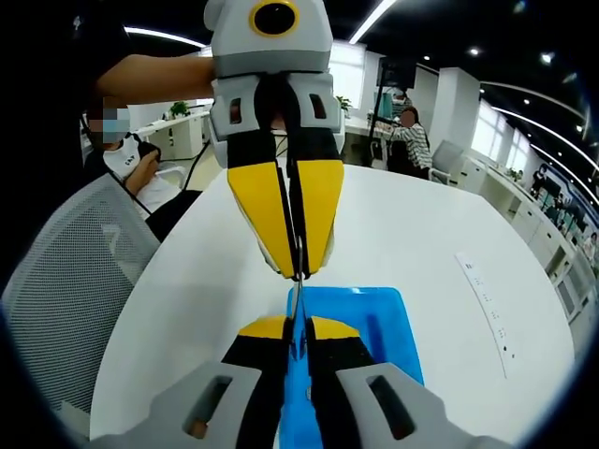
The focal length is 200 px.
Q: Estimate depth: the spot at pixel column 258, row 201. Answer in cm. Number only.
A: 7.4
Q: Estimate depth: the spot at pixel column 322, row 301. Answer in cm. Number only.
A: 19.9
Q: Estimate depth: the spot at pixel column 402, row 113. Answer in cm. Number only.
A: 148.0
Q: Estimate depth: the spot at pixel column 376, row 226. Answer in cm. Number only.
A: 38.1
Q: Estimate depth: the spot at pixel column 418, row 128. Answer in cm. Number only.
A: 158.4
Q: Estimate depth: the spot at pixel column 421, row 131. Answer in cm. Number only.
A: 158.3
